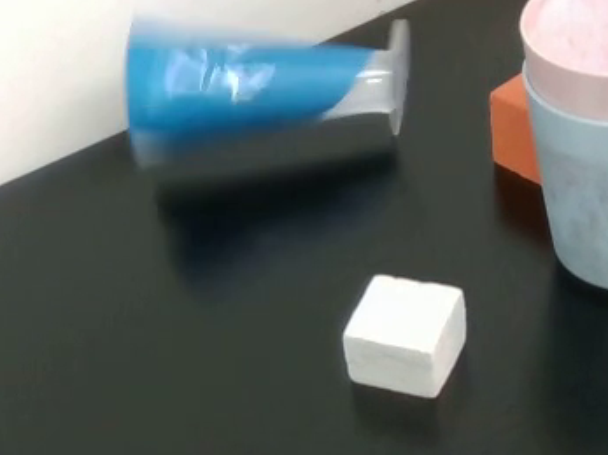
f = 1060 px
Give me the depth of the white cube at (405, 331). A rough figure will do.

Approximately 402 mm.

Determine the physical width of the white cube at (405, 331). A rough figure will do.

Approximately 45 mm.

